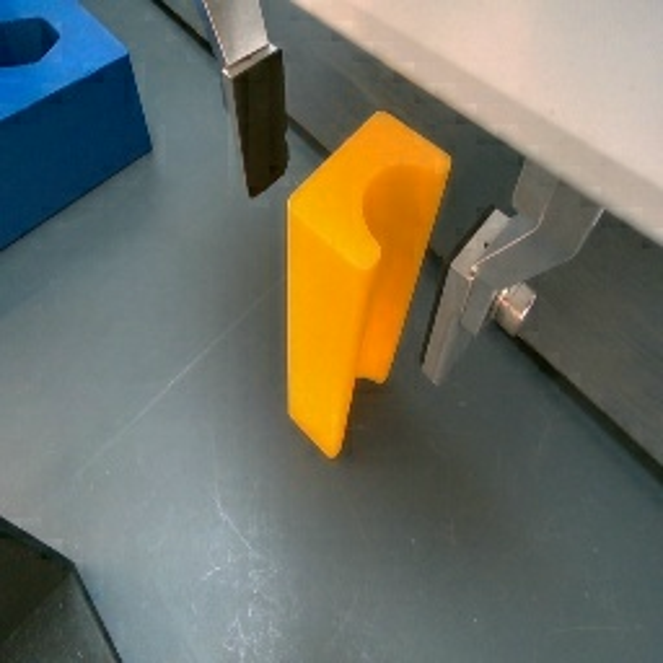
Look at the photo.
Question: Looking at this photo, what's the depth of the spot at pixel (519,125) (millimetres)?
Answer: The spot at pixel (519,125) is at a depth of 68 mm.

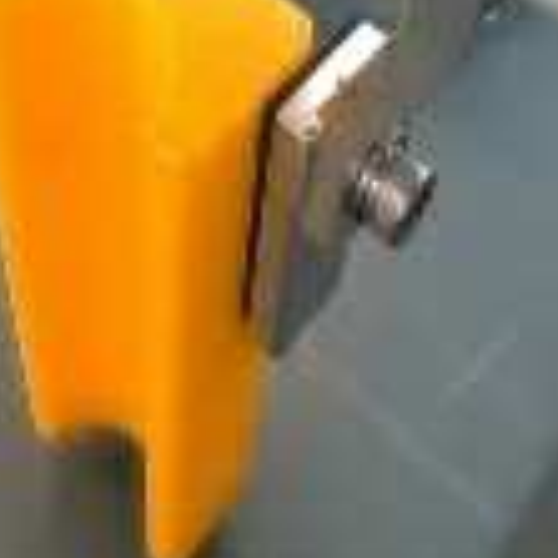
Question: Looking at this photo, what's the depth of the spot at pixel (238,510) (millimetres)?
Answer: The spot at pixel (238,510) is at a depth of 198 mm.

